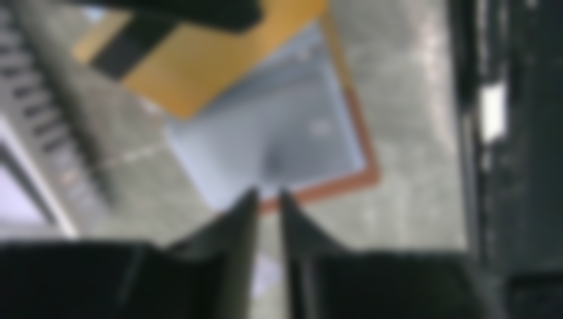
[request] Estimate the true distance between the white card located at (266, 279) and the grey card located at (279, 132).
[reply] Approx. 4.8 inches.
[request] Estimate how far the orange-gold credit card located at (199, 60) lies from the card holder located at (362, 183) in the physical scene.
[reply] Approx. 4.2 inches.
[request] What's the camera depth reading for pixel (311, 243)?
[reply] Approx. 3.1 inches.
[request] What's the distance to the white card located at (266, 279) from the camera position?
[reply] Approx. 8.4 inches.
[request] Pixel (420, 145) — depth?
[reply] Approx. 6.0 inches.
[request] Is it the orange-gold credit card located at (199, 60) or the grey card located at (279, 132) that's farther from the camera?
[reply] The grey card.
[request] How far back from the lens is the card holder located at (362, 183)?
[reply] Approx. 6.4 inches.
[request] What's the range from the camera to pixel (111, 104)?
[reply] Approx. 6.3 inches.
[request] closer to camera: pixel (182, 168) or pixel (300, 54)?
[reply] Pixel (300, 54).
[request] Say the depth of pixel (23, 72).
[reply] Approx. 5.6 inches.
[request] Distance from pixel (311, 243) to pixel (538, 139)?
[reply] Approx. 5.6 inches.
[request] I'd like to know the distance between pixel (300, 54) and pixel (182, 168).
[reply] Approx. 3.9 inches.
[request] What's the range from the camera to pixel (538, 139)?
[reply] Approx. 5.6 inches.
